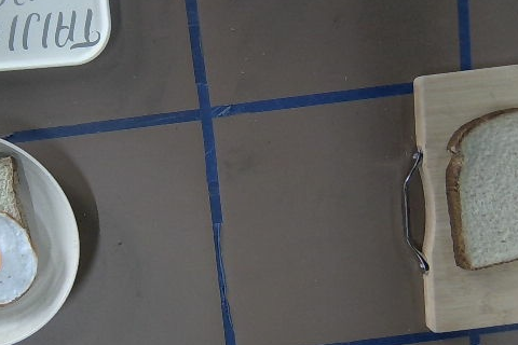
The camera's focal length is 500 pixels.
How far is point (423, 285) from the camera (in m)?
0.478
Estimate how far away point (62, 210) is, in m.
0.447
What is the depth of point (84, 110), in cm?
44.9
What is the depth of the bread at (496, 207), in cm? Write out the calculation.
True size ≈ 13.5 cm
Edge pixels: (496, 111), (496, 263)
Apparent size = 263 - 111 = 152 px
Distance from the camera = focal length · true size / apparent size = 500 · 13.5 / 152 = 44.4 cm
